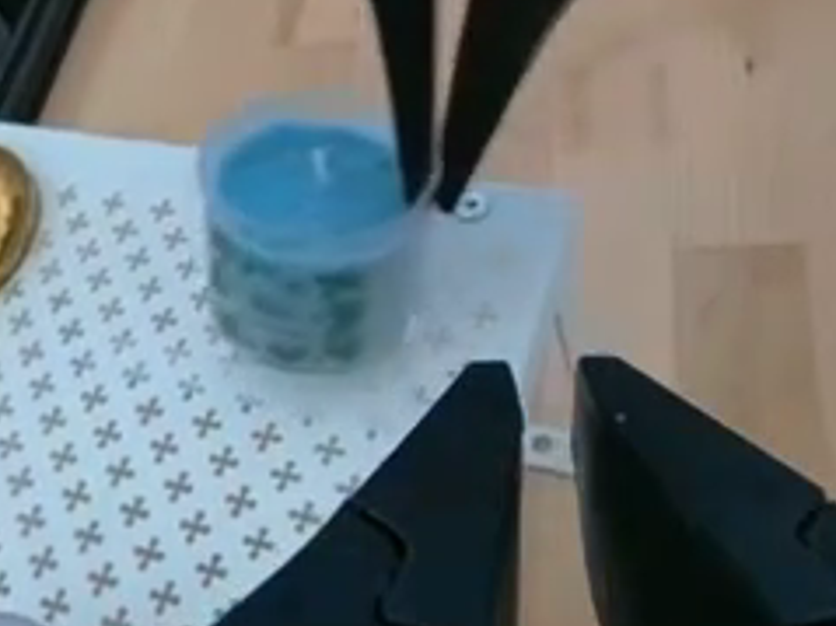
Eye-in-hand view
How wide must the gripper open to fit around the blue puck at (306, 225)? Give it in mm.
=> ~43 millimetres
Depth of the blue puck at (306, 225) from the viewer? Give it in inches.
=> ~9.5 inches
